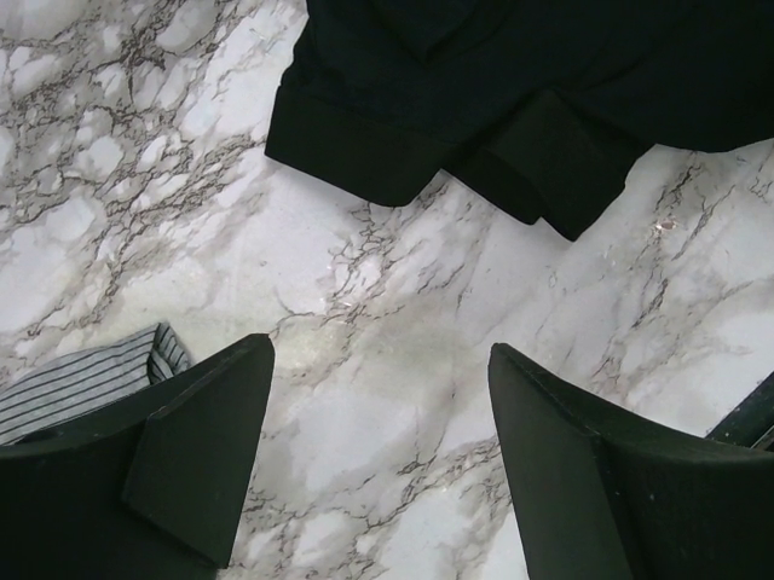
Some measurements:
Query: Someone wants to drag the black fabric garment near [536, 99] to the striped grey cloth near [90, 380]. Do they drag it right or left in the picture?
Result: left
Query: Moving 0.08 metres along the pointing direction, do the gripper's fingertips undershoot the black fabric garment near [536, 99]?
Result: Yep.
Query: In the image, should the black fabric garment near [536, 99] move up or down to reach the striped grey cloth near [90, 380]?
Result: down
